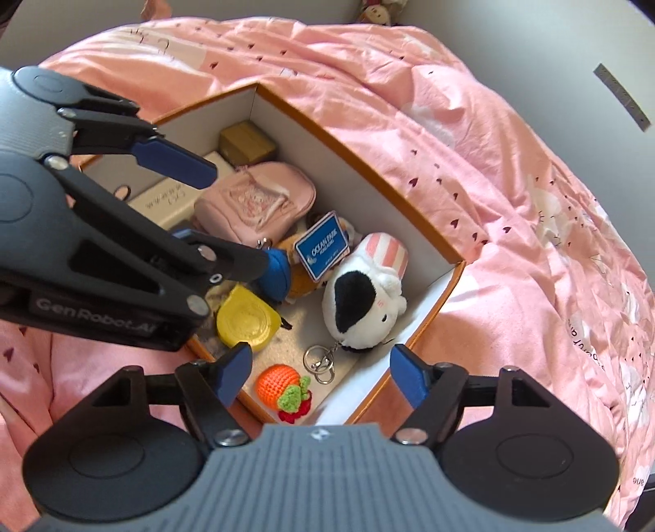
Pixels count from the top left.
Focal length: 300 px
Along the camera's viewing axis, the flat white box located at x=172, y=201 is 29.6 cm out.
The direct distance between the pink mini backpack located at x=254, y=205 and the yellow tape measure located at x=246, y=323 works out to 11.4 cm.
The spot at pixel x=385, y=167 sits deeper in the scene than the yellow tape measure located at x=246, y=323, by 13.1 cm.
